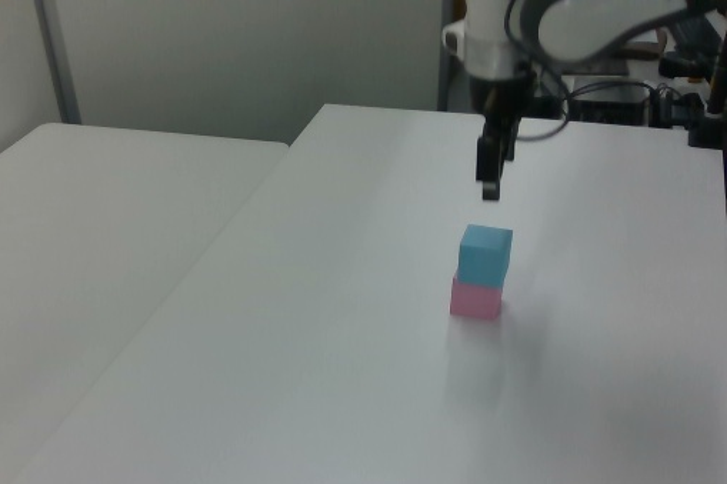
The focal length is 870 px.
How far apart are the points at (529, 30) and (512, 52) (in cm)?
10.3
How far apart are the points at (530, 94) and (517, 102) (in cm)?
2.4
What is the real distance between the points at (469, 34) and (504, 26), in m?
0.046
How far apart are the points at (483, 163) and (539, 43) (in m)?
0.205
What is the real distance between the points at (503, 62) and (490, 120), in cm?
8.2
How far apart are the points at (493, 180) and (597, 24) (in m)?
0.258
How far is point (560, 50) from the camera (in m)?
0.872
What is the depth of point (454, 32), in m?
1.050
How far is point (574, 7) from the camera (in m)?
0.842
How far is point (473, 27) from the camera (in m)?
0.989
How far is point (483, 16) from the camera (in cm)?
97.1
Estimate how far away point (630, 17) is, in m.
0.839
